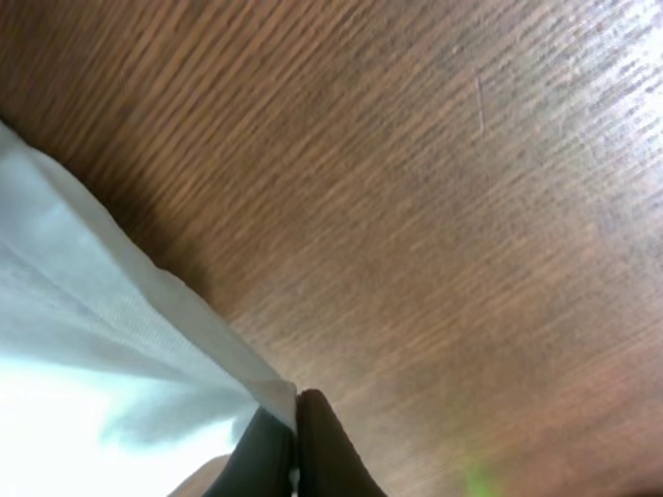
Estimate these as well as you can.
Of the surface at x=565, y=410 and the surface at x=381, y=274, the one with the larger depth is the surface at x=565, y=410.
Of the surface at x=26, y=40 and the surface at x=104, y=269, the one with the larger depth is the surface at x=104, y=269.
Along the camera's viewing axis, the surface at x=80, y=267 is 118 mm out.
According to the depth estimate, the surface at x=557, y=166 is 110 mm from the camera.
